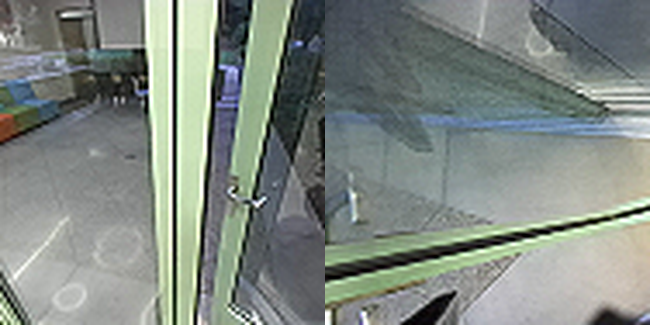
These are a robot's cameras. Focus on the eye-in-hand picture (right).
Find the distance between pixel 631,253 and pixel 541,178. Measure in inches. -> approx 18.8 in
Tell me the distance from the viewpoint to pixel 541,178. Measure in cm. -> Around 137.0 cm.
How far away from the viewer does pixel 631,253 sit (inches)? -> 43.1 in, roughly.
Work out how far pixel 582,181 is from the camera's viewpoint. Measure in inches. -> Close to 48.0 in.
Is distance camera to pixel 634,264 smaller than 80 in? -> yes
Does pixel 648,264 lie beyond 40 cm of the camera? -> yes
